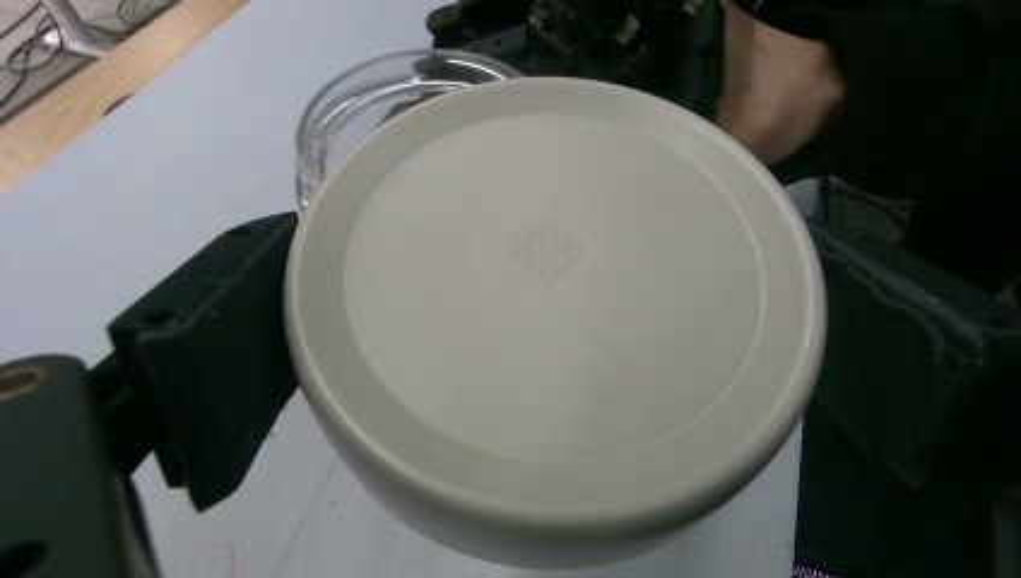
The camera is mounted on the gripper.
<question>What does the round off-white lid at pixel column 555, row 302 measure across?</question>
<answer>About 0.077 m.</answer>
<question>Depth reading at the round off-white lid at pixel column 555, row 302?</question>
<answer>The round off-white lid at pixel column 555, row 302 sits about 0.076 m away.</answer>
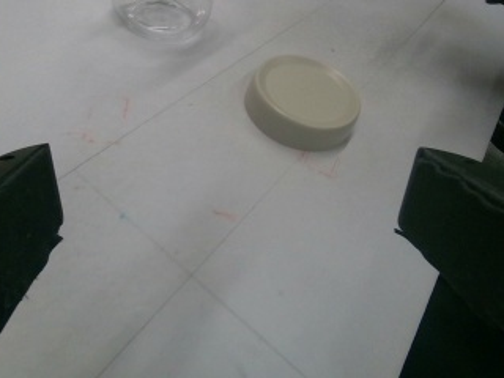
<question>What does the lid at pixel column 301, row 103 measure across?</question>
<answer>About 0.078 m.</answer>
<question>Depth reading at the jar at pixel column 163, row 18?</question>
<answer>The jar at pixel column 163, row 18 sits about 0.300 m away.</answer>
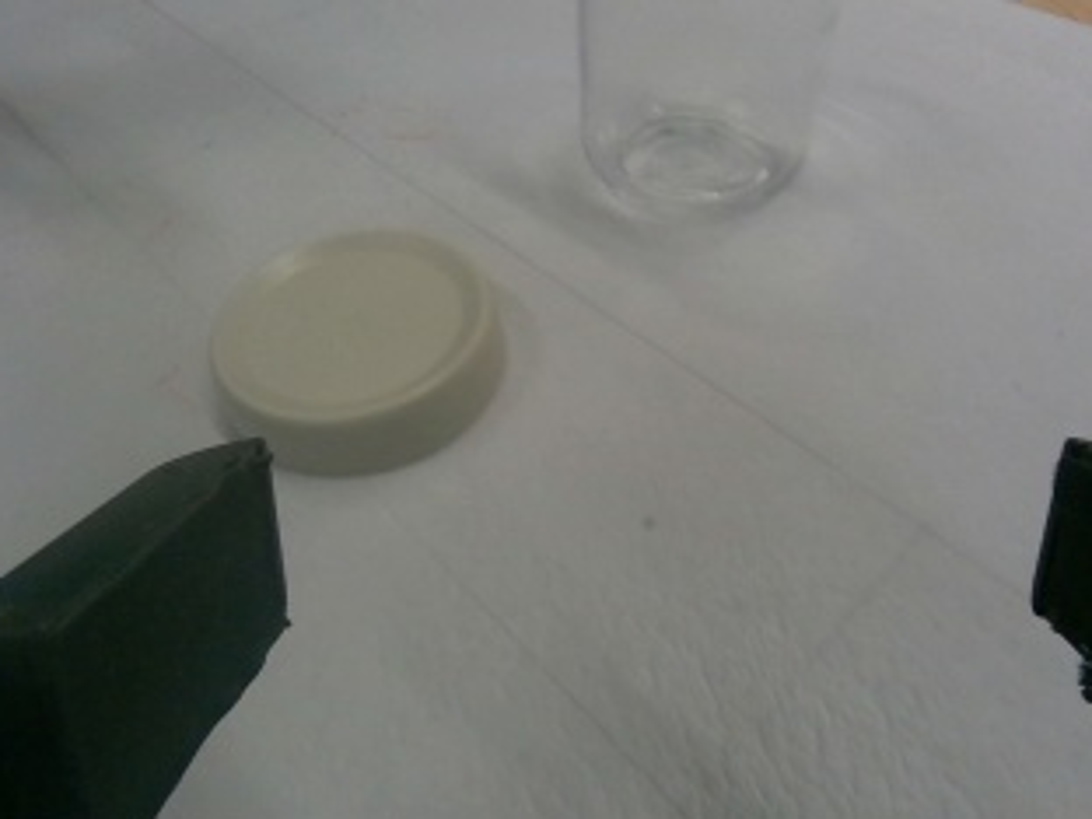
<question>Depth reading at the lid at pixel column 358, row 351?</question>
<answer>The lid at pixel column 358, row 351 sits about 0.211 m away.</answer>
